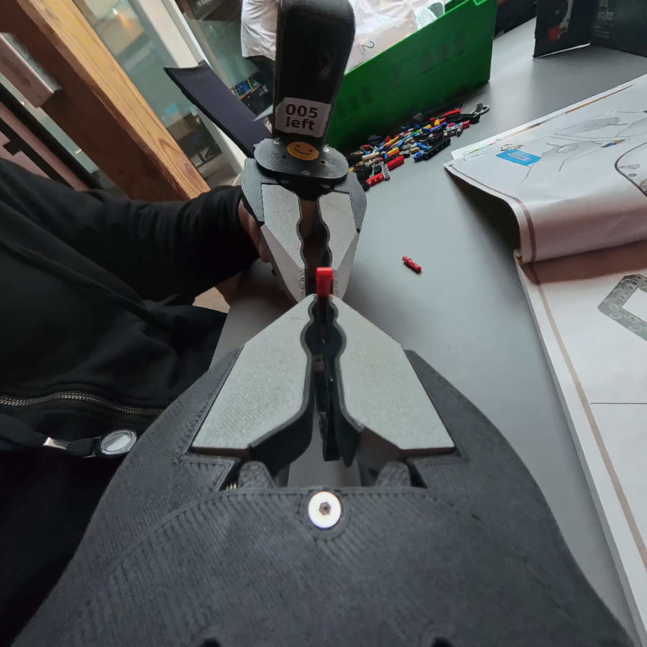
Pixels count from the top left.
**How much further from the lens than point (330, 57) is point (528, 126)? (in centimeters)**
roughly 13.3 centimeters

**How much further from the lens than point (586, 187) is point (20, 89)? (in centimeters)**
roughly 46.7 centimeters

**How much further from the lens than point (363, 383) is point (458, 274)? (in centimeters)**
roughly 13.1 centimeters

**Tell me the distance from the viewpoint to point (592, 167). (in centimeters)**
roughly 17.0 centimeters

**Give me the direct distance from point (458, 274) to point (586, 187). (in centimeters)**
roughly 8.2 centimeters

